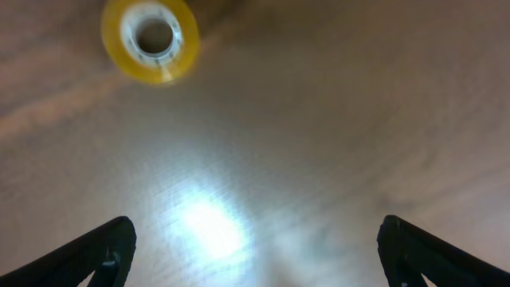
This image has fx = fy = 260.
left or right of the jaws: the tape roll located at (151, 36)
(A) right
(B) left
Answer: (B) left
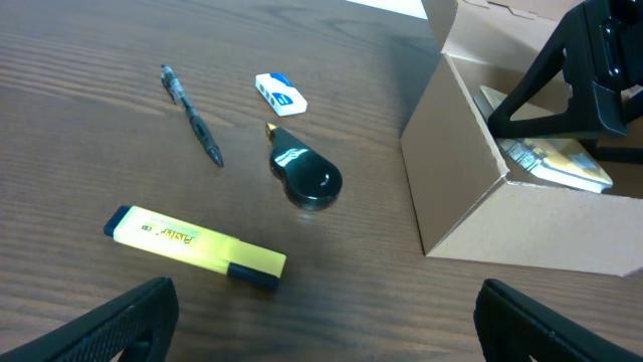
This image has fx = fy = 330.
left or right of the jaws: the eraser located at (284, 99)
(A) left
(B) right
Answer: (A) left
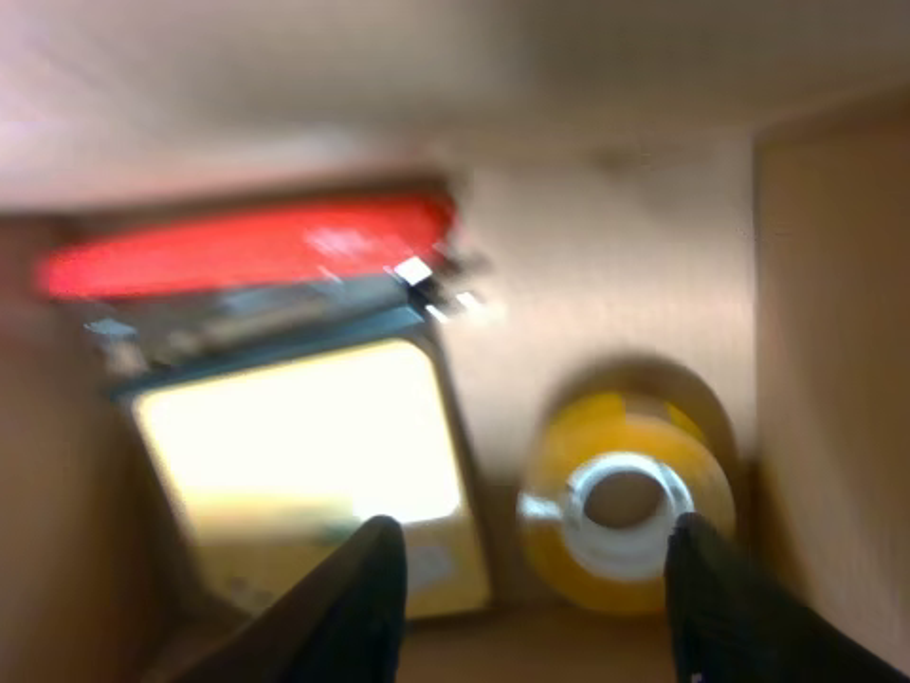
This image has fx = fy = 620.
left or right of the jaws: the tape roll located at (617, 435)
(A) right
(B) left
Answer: (A) right
